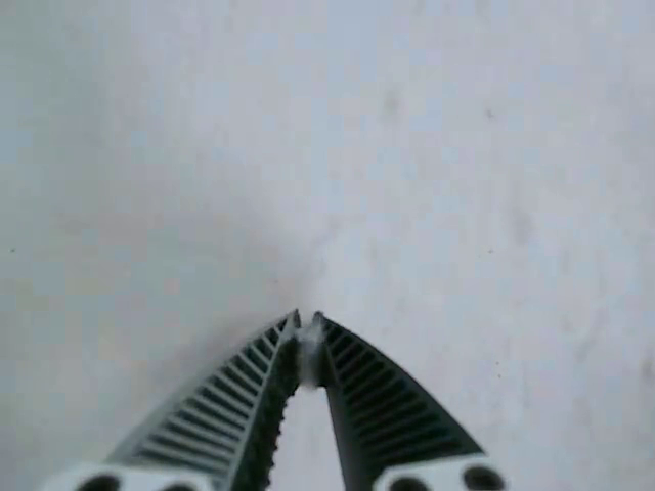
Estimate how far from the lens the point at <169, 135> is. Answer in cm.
14
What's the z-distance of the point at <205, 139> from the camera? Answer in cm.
14
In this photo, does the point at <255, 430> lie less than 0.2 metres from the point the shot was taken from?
yes
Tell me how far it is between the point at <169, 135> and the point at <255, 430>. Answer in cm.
9
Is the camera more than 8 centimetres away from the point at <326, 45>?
yes
